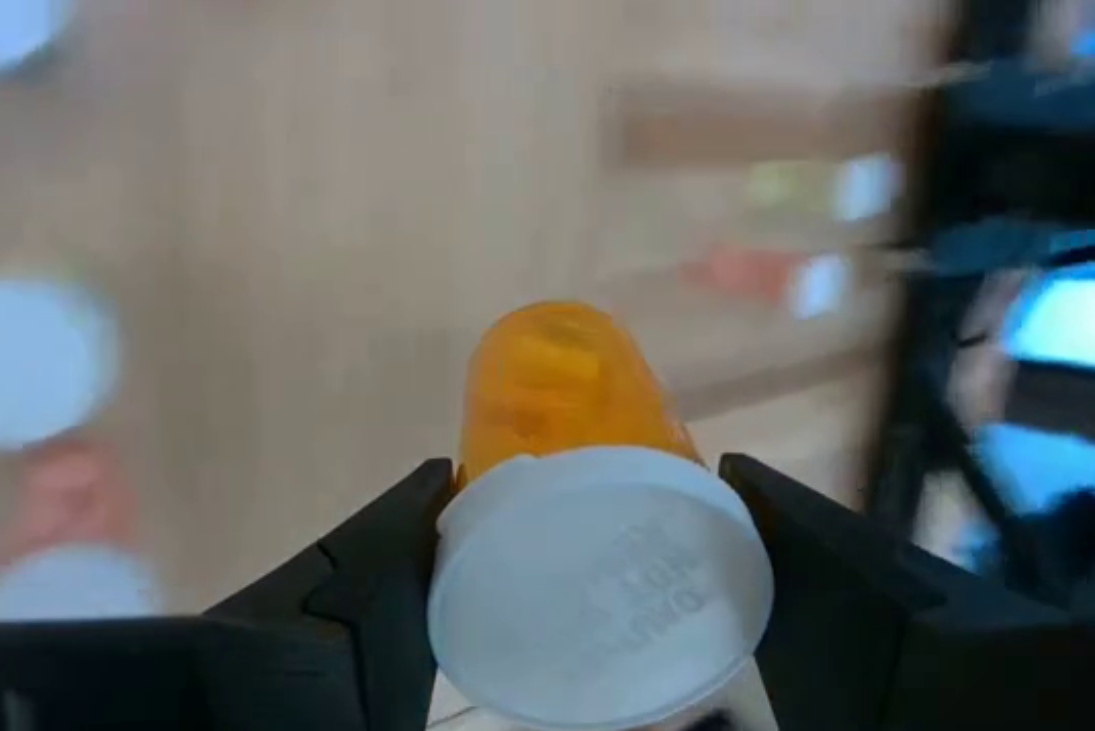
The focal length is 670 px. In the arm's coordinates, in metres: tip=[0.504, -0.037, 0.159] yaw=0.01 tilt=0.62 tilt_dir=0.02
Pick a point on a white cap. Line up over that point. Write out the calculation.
White cap: pixel (602, 603)
Going straight down, the gripper lands at: (340, 339)
Gap right in the image ≈ -0.018 m, after correcting for the viewing angle (in raw pixels, the point is right of the landing spot)
Gap up in the image ≈ 0.001 m
Image right, in the arm's axes = (cos(yaw), sin(yaw)) = (cos(0.01), sin(0.01)) = (1.000, 0.010)
Image up, in the arm's axes = (-sin(yaw), cos(yaw)) = (-0.010, 1.000)
Move = gap right × image right + gap up × image up = -0.018 × (1.000, 0.010) + 0.001 × (-0.010, 1.000) = (-0.018, 0.001) m
New position = tip + move = (0.504, -0.037) + (-0.018, 0.001) = (0.486, -0.036) m
Length of the move = √((-0.018)² + 0.001²) = 0.018 m
Lined up before moving (within 0.02 m)? 0.018 < 0.02, so yes
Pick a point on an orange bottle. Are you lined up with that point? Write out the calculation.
Orange bottle: pixel (565, 396)
Going straight down, the gripper lands at: (340, 339)
Gap right in the image ≈ -0.006 m, after correcting for the viewing angle (in raw pixels, the point is right of the landing spot)
Gap up in the image ≈ 0.018 m, after correcting for the viewing angle (in raw pixels, the point is below the landing spot)
Image right, in the arm's axes = (cos(yaw), sin(yaw)) = (cos(0.01), sin(0.01)) = (1.000, 0.010)
Image up, in the arm's axes = (-sin(yaw), cos(yaw)) = (-0.010, 1.000)
Move = gap right × image right + gap up × image up = -0.006 × (1.000, 0.010) + 0.018 × (-0.010, 1.000) = (-0.006, 0.018) m
New position = tip + move = (0.504, -0.037) + (-0.006, 0.018) = (0.498, -0.019) m
Length of the move = √((-0.006)² + 0.018²) = 0.019 m
Lined up (within 0.02 m)? 0.019 < 0.02, so yes
